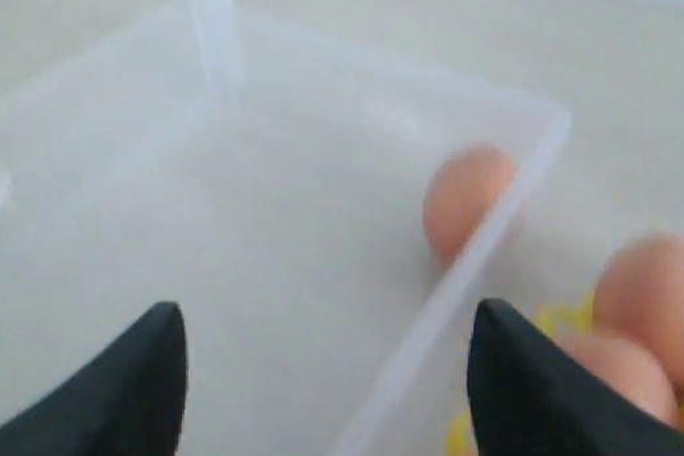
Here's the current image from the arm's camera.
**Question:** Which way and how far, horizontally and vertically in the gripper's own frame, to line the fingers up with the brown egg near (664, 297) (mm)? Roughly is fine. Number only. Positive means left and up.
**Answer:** -105, -35

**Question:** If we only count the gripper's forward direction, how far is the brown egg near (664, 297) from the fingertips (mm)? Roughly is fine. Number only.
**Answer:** 74

